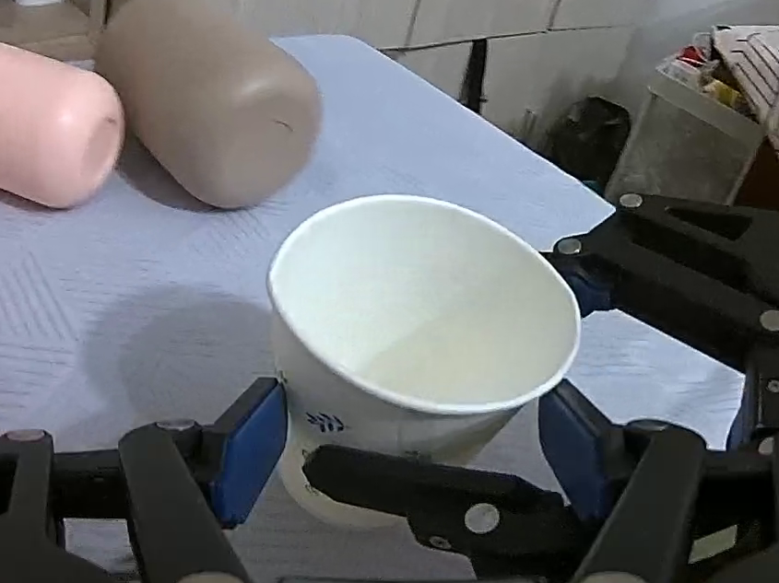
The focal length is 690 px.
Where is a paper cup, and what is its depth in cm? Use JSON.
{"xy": [421, 321], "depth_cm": 18.5}
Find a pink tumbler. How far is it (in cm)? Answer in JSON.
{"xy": [21, 122], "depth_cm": 24.5}
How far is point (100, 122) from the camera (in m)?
0.263
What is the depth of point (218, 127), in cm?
27.1
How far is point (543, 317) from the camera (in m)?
0.168
